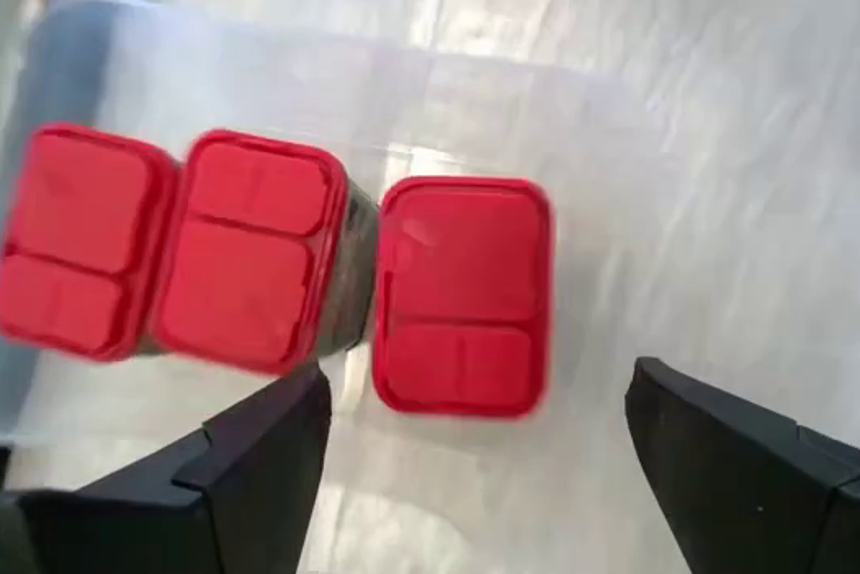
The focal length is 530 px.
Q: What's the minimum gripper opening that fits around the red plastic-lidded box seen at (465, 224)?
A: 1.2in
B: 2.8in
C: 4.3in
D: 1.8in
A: D
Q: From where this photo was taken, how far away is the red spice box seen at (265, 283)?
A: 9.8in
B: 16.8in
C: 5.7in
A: C
